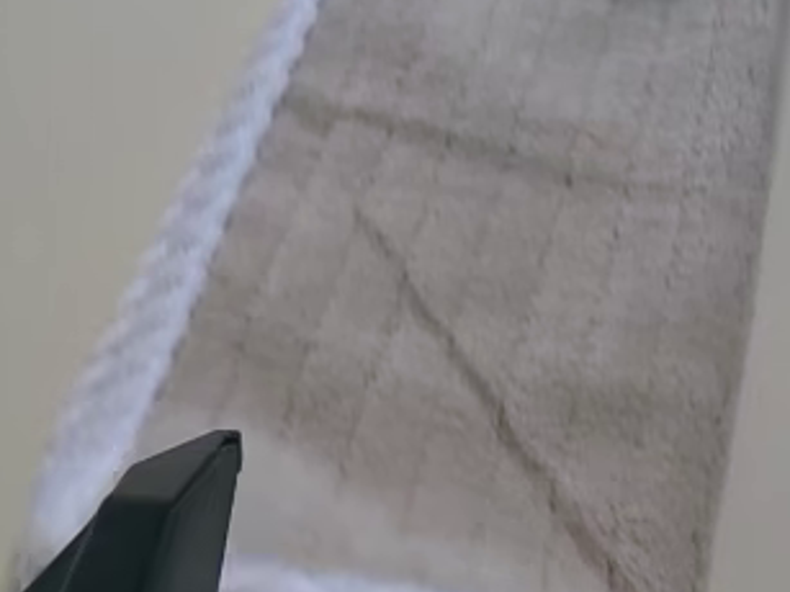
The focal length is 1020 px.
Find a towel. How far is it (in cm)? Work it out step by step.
Location: (451, 268)
Endpoints: (150, 252), (745, 341)
Apparent size = √((745 - 150)² + (341 - 252)²) = 602 px
Physical size ≈ 12.2 cm
Distance from the camera = focal length · physical size / apparent size = 1020 · 12.2 / 602 = 20.7 cm
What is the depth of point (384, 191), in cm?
21.7
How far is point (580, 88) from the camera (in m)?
0.23
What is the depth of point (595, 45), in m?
0.23
